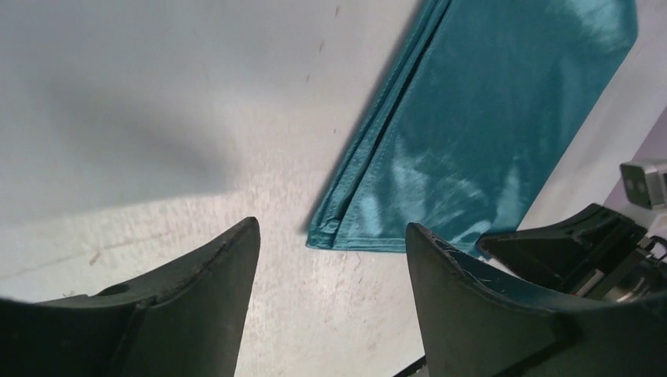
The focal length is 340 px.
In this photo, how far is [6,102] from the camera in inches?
3.84

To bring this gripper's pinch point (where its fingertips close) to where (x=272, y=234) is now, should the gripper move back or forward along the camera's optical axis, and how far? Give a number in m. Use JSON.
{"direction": "forward", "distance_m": 0.035}

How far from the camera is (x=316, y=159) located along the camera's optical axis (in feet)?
0.574

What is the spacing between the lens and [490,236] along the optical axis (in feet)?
1.118

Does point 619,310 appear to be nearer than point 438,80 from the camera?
Yes

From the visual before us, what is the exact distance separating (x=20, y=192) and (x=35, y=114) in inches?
1.09

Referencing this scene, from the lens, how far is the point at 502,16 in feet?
0.649

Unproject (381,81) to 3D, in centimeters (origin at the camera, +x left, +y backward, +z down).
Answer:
(-2.4, -17.3, -5.6)

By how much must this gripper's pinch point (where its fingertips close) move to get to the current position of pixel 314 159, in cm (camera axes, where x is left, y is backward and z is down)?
(0.9, -2.5, -3.3)

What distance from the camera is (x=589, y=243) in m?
0.306

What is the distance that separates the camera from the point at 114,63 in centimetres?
10.7

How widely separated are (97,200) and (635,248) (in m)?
0.387

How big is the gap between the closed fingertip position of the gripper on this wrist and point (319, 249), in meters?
0.068

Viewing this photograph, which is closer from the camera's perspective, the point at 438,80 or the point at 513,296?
the point at 513,296

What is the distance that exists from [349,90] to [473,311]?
118 millimetres

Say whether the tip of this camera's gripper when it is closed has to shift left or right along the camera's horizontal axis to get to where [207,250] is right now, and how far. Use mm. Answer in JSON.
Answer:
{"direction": "left", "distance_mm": 39}

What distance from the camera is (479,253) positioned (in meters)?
0.353

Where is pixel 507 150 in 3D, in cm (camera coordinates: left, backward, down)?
(-14.2, -27.7, -3.3)

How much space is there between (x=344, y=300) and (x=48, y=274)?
0.187 metres

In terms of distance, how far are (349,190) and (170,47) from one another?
0.387 ft

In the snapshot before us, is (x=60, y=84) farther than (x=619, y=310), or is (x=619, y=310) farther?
(x=60, y=84)

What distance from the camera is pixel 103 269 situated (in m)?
0.140

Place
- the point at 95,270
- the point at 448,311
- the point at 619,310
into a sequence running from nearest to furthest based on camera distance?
1. the point at 619,310
2. the point at 448,311
3. the point at 95,270

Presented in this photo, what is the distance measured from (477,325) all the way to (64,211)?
139 mm

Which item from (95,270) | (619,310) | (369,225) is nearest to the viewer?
(619,310)

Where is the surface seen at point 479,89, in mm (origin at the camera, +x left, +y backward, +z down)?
(-94, -220, -66)

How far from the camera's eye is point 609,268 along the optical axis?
0.298 metres
